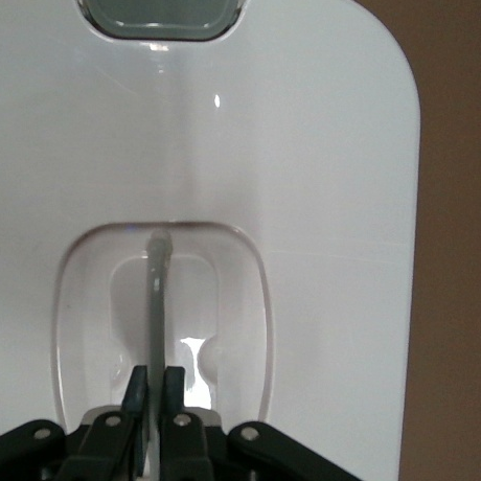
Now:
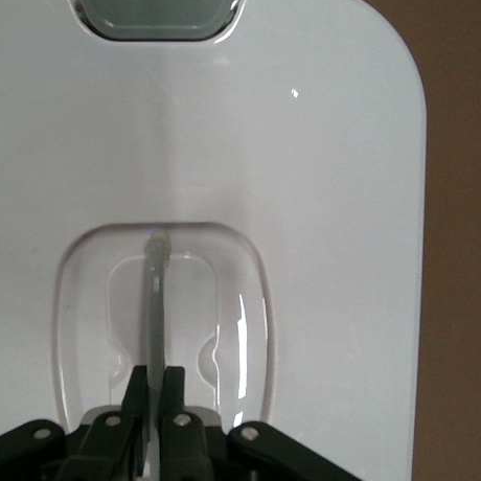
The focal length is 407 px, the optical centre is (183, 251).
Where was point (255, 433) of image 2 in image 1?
on the gripper
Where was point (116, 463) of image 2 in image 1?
on the gripper
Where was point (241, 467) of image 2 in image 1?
on the gripper
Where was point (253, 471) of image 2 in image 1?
on the gripper
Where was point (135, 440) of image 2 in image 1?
on the gripper
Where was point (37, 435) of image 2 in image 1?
on the gripper
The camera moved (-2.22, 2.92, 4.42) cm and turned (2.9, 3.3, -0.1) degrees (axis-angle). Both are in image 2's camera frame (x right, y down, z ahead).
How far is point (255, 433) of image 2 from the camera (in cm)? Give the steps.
Same point in image 1: it moves with the camera, so can't triangulate
Depth by eye: about 11.0 cm
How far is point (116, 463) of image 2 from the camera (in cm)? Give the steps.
Same point in image 1: it moves with the camera, so can't triangulate
Depth by eye: about 9.6 cm
